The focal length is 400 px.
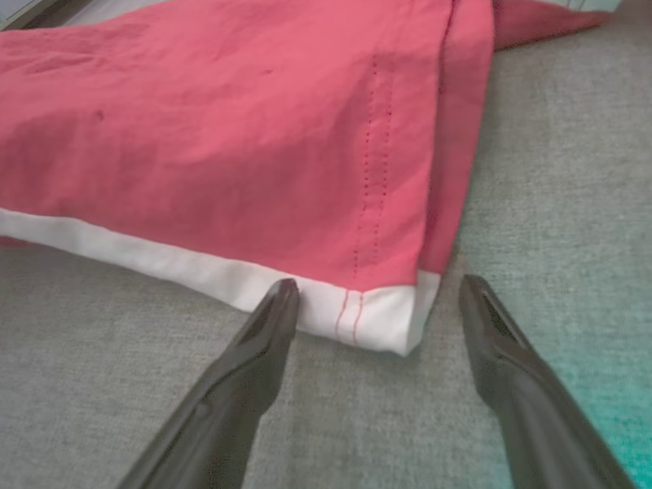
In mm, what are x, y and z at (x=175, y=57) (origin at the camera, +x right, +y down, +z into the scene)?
(-58, -72, 164)

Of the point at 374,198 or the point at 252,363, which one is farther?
the point at 374,198

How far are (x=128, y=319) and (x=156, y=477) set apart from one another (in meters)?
0.081

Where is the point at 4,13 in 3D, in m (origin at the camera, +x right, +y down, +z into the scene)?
(-1.519, -1.095, 2.038)

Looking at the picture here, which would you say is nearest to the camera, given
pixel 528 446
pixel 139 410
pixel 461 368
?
pixel 528 446

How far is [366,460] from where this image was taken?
8.3 centimetres

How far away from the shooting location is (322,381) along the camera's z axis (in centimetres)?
9.6

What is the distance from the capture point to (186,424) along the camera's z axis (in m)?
0.068

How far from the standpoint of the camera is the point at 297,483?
0.282 feet

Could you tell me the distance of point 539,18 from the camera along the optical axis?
0.439 ft

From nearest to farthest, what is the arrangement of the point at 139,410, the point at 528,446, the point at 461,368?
the point at 528,446
the point at 461,368
the point at 139,410

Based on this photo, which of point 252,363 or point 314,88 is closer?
point 252,363

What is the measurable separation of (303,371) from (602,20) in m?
0.155

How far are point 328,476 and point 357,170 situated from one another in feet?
0.241

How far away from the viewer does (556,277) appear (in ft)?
0.290

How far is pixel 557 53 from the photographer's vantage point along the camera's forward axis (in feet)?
0.436

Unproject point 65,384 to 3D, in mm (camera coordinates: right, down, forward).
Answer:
(-78, 42, 126)

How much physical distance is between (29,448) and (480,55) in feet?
0.548

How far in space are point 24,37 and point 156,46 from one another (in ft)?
0.192

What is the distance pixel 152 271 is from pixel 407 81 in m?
0.090

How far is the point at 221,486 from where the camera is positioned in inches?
2.61

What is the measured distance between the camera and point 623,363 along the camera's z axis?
2.91 inches

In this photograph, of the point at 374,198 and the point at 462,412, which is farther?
the point at 374,198
